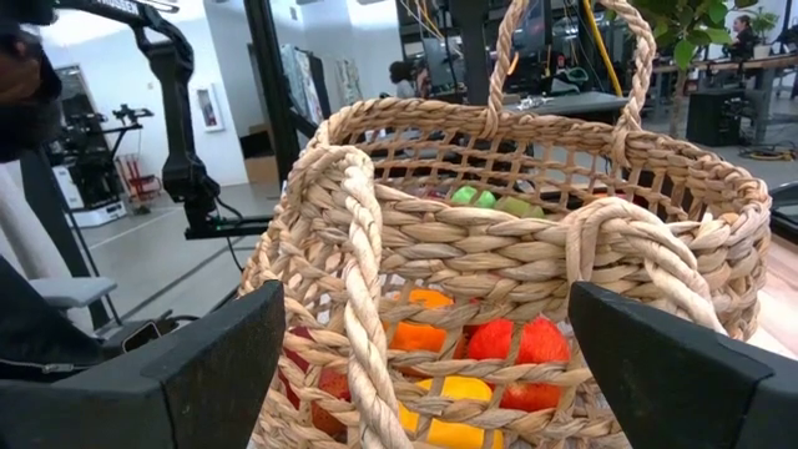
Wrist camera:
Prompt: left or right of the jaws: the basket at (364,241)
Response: left

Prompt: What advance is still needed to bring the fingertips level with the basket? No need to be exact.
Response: around 2 cm

